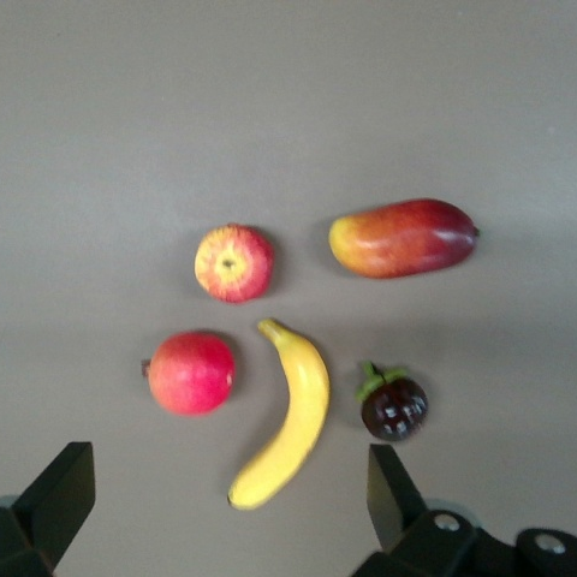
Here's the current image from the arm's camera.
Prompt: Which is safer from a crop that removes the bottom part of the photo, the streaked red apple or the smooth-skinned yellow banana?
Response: The streaked red apple

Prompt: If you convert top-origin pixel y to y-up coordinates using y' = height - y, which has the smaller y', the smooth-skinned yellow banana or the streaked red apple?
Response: The smooth-skinned yellow banana

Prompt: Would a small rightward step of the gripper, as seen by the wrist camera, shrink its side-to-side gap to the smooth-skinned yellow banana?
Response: Yes

